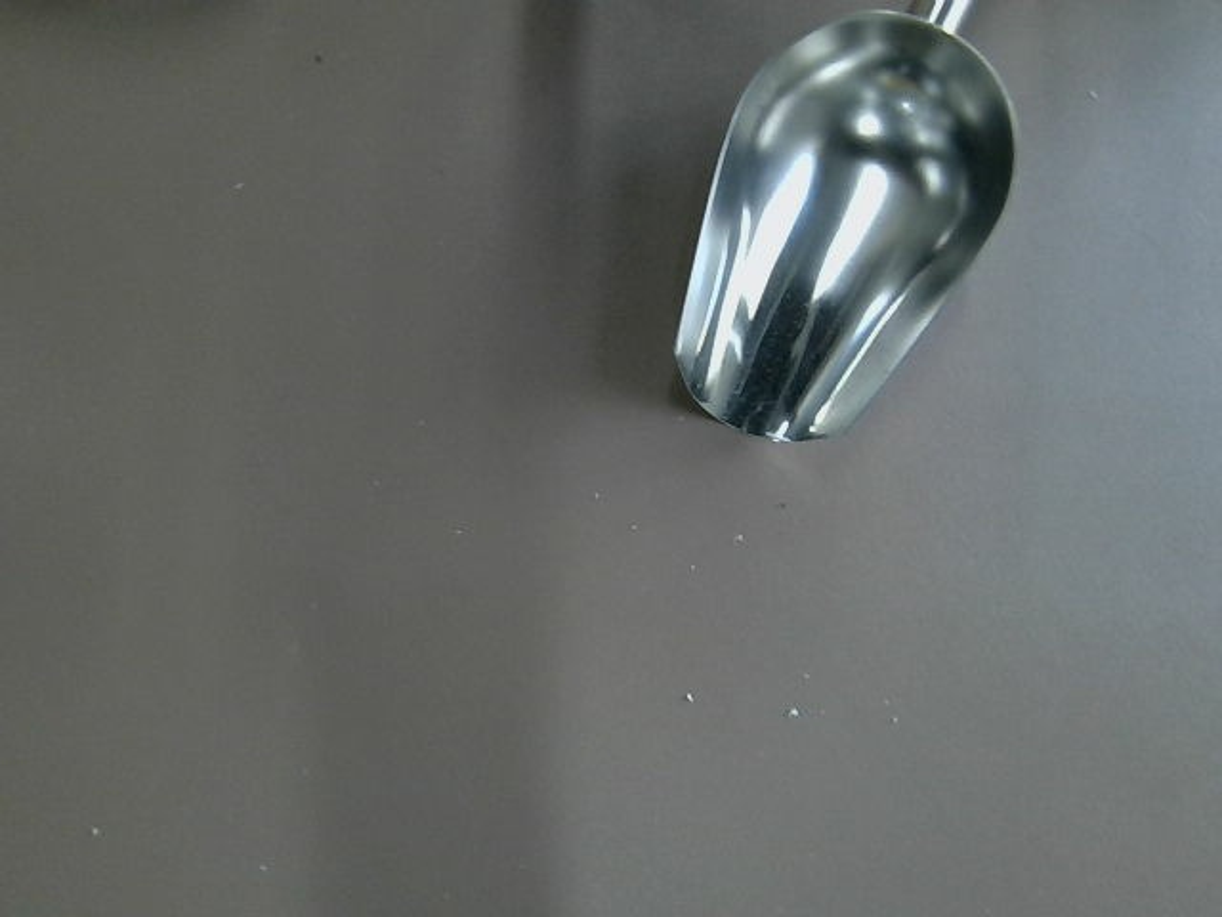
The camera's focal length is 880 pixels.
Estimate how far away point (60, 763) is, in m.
0.334
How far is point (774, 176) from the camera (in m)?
0.310
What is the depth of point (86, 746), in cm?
33.4
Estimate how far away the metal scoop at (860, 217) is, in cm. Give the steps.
Actual span ≈ 9.4 cm
Edges: (713, 181), (980, 247)
Apparent span = sqrt((980 - 713)^2 + (247 - 181)^2) = 275 px
Distance from the camera = focal length * actual span / apparent span = 880 * 9.4 / 275 = 30.1 cm
